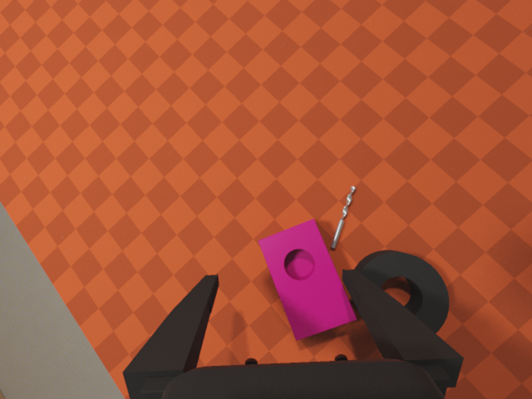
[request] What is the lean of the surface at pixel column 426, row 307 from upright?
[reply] 90°
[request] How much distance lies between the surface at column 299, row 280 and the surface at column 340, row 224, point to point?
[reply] 6.3 cm
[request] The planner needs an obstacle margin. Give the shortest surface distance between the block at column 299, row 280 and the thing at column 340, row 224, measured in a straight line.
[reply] 0.5 cm
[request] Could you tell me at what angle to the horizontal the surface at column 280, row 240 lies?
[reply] 0°
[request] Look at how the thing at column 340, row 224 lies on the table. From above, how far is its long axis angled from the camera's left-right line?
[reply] 70°
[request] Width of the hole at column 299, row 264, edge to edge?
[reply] 2.6 cm
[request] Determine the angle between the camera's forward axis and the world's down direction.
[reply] 10°
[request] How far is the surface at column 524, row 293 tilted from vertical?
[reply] 90°
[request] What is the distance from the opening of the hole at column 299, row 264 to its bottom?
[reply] 1.3 cm
